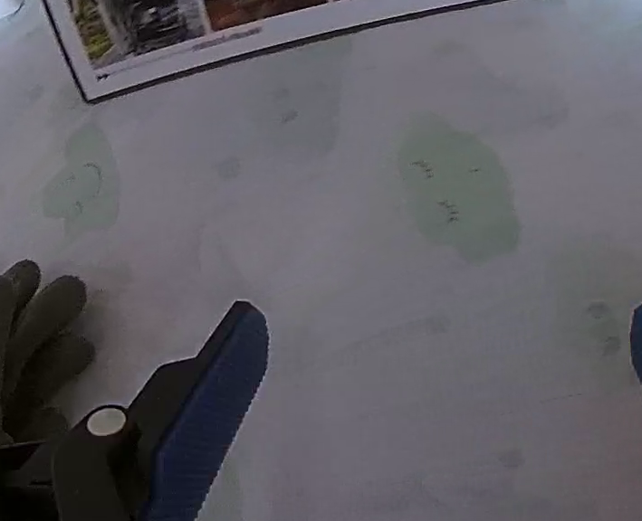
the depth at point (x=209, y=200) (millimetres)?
246
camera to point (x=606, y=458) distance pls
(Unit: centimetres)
17.4
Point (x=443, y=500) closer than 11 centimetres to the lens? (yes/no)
no
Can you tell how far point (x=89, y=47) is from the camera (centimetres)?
26.0
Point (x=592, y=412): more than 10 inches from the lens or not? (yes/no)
no
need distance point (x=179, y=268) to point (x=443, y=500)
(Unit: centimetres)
13.9
